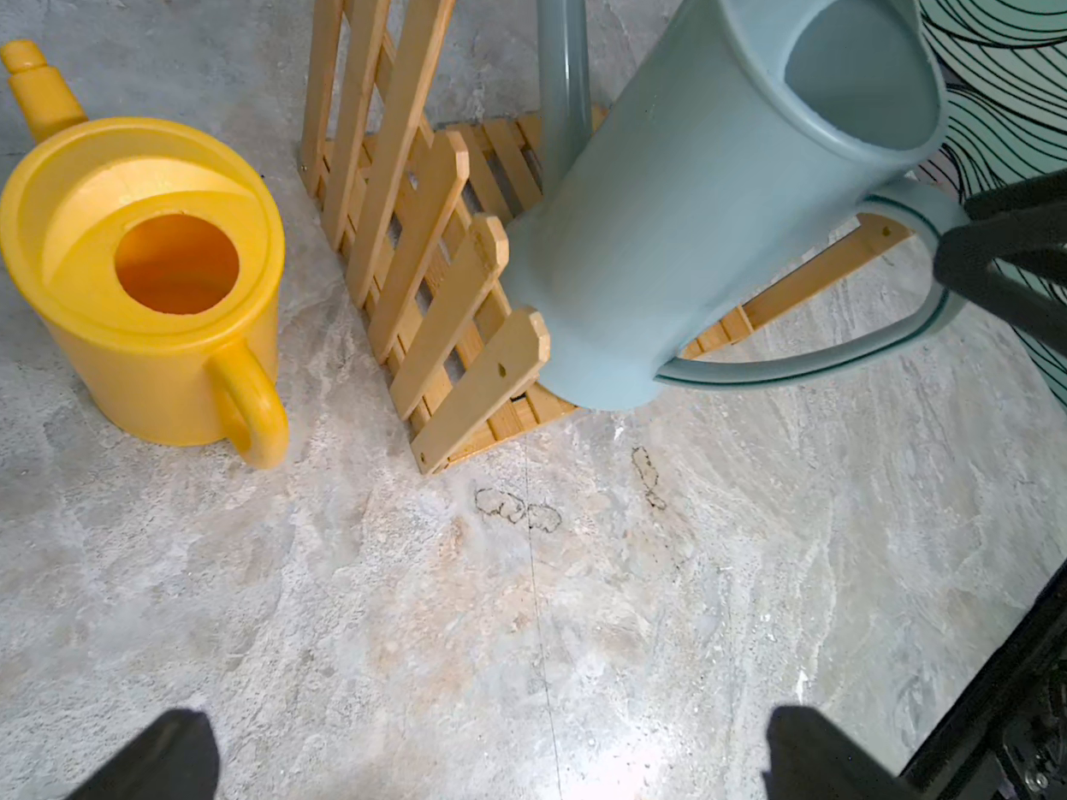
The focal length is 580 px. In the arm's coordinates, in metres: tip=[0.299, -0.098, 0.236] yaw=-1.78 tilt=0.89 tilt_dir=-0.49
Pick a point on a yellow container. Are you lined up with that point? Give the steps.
Yellow container: pixel (139, 268)
Going straight down, the gripper lands at: (346, 682)
Error right in the image ≈ -0.102 m
Error up in the image ≈ 0.143 m
Image right, in the arm's axes = (cos(yaw), sin(yaw)) = (cos(-1.78), sin(-1.78)) = (-0.208, -0.978)
Image up, in the arm's axes = (-sin(yaw), cos(yaw)) = (0.978, -0.208)
Move = error right × image right + error up × image up = -0.102 × (-0.208, -0.978) + 0.143 × (0.978, -0.208) = (0.161, 0.070) m
New position = tip + move = (0.299, -0.098) + (0.161, 0.070) = (0.460, -0.028) m
Length of the move = √(0.161² + 0.070²) = 0.176 m
Lined up (within 0.02 m)? 0.176 ≥ 0.02, so no
